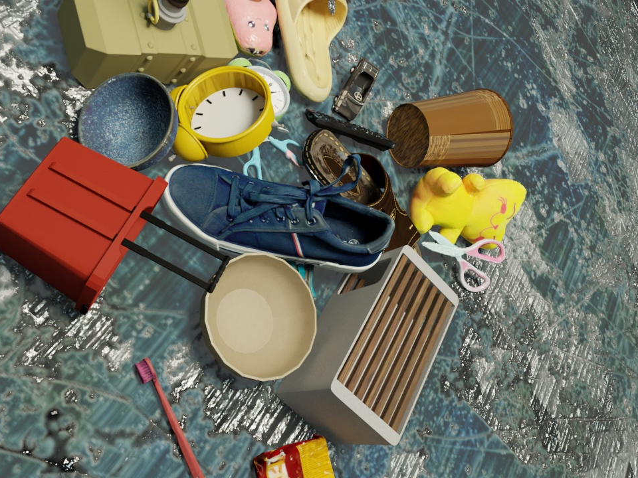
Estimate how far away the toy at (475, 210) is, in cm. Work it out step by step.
Edge pixels: (412, 193), (518, 212)
Physical size parallel to the image plane: about 17.4 cm
Size in pixels = sqrt((518 - 412)^2 + (212 - 193)^2) = 108 px
Focal length: about 610 px
Depth = focal length * physical size / size in pixels = 610 * 17.4 / 108 = 98.3 cm
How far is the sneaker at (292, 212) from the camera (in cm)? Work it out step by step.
Edge pixels: (163, 193), (392, 234)
Physical size parallel to the image plane: about 28.2 cm
Size in pixels = sqrt((392 - 163)^2 + (234 - 193)^2) = 233 px
Depth = focal length * physical size / size in pixels = 610 * 28.2 / 233 = 73.8 cm
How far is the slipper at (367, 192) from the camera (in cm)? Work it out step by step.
Edge pixels: (305, 140), (420, 253)
Physical size parallel to the image plane: about 23.1 cm
Size in pixels = sqrt((420 - 305)^2 + (253 - 140)^2) = 161 px
Depth = focal length * physical size / size in pixels = 610 * 23.1 / 161 = 87.5 cm
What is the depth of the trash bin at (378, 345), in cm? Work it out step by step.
Edge pixels: (426, 262), (325, 437)
Physical size parallel to the image plane: about 26.2 cm
Size in pixels = sqrt((426 - 325)^2 + (437 - 262)^2) = 202 px
Depth = focal length * physical size / size in pixels = 610 * 26.2 / 202 = 79.1 cm
